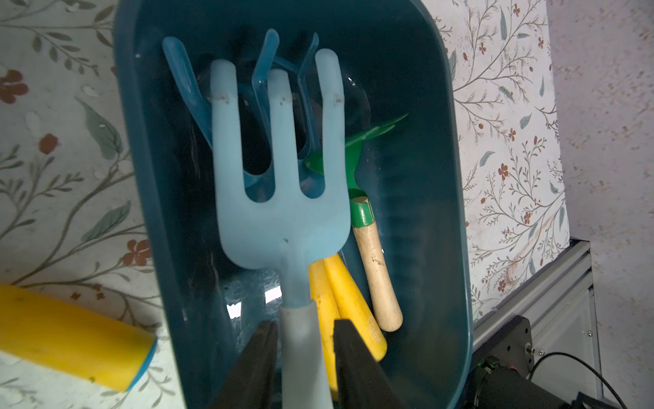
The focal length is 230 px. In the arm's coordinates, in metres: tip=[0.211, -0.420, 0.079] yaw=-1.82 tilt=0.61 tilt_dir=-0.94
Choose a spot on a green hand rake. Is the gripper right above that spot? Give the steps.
Green hand rake: at (362, 216)
Spot straight below the gripper: (311, 332)
Gap right in the image ≈ 0.060 m
Gap up in the image ≈ 0.041 m
Image right, in the arm's axes = (cos(yaw), sin(yaw)) = (cos(-1.82), sin(-1.82)) = (-0.247, -0.969)
Image up, in the arm's axes = (-sin(yaw), cos(yaw)) = (0.969, -0.247)
Move = gap right × image right + gap up × image up = 0.060 × (-0.247, -0.969) + 0.041 × (0.969, -0.247) = (0.025, -0.068) m
New position = tip + move = (0.211, -0.420) + (0.025, -0.068) = (0.236, -0.488) m
Length of the move = √(0.025² + (-0.068)²) = 0.072 m
Lined up (within 0.02 m)? 0.072 ≥ 0.02, so no
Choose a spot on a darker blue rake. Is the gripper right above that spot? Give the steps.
Darker blue rake: at (264, 67)
Spot straight below the gripper: (311, 332)
Gap right in the image ≈ -0.014 m
Gap up in the image ≈ 0.111 m
Image right, in the arm's axes = (cos(yaw), sin(yaw)) = (cos(-1.82), sin(-1.82)) = (-0.247, -0.969)
Image up, in the arm's axes = (-sin(yaw), cos(yaw)) = (0.969, -0.247)
Move = gap right × image right + gap up × image up = -0.014 × (-0.247, -0.969) + 0.111 × (0.969, -0.247) = (0.111, -0.014) m
New position = tip + move = (0.211, -0.420) + (0.111, -0.014) = (0.322, -0.434) m
Length of the move = √(0.111² + (-0.014)²) = 0.112 m
Lined up (within 0.02 m)? 0.112 ≥ 0.02, so no
